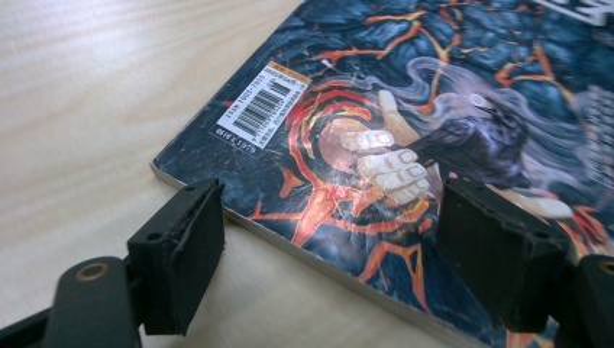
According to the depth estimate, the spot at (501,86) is 142 millimeters from the camera.
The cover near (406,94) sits 129 millimeters from the camera.
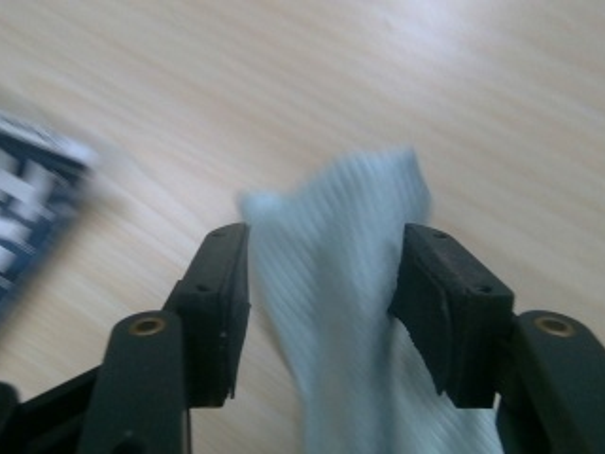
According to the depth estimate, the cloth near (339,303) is 118 millimeters from the camera.
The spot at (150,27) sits 186 millimeters from the camera.
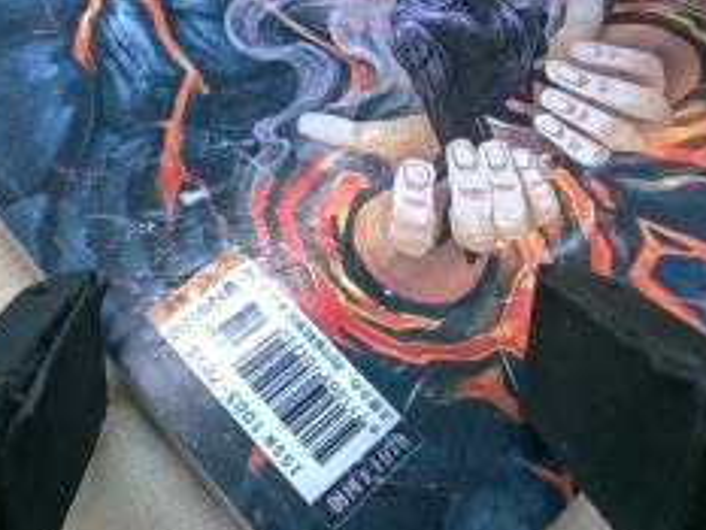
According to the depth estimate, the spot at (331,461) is 141 millimeters from the camera.
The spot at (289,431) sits 138 millimeters from the camera.
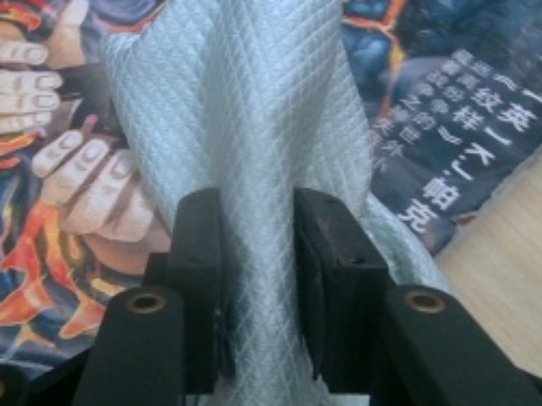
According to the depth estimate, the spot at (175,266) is 70 millimeters from the camera.
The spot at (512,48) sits 148 millimeters from the camera.
